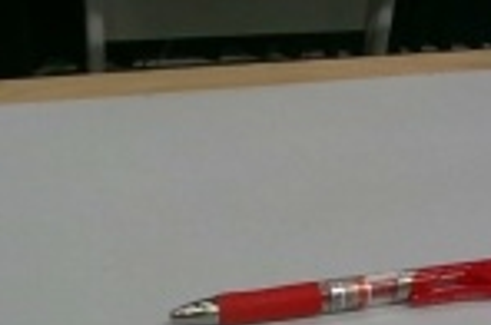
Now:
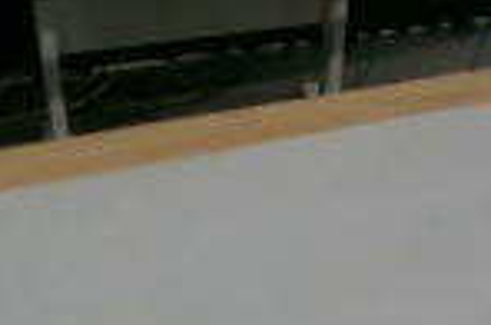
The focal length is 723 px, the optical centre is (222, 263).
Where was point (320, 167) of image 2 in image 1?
[370, 104]
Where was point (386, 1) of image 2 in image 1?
[429, 19]
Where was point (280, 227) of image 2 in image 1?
[330, 147]
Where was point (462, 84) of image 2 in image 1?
out of view
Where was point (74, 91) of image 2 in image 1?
hidden
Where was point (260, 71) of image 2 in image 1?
hidden
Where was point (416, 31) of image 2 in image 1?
[458, 50]
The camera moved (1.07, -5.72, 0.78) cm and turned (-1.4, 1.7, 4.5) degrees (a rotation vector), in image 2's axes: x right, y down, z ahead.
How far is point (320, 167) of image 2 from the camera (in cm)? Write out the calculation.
Same point in image 1: (370, 104)
Lens distortion: small
Corrected for the turn = (370, 104) rotated by (1.4, -1.7, -4.5) degrees = (335, 76)
Parallax in y = 76 − 167 = -91 px
Pixels from centre = 76 − 263 = -187 px
Depth = (focal length × move down − pixels from centre × move ahead) / parallax = (723 × (-5.72) − (-187) × 0.78) / (-91) = (-4135.56 − (-145.86)) / (-91) = -3989.7 / (-91) = 43.8 cm
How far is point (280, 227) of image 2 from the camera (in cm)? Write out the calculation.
Same point in image 1: (330, 147)
Lens distortion: small
Corrected for the turn = (330, 147) rotated by (1.4, -1.7, -4.5) degrees = (298, 122)
Parallax in y = 122 − 227 = -105 px
Pixels from centre = 122 − 263 = -141 px
Depth = (focal length × move down − pixels from centre × move ahead) / parallax = (723 × (-5.72) − (-141) × 0.78) / (-105) = (-4135.56 − (-109.98)) / (-105) = -4025.58 / (-105) = 38.3 cm
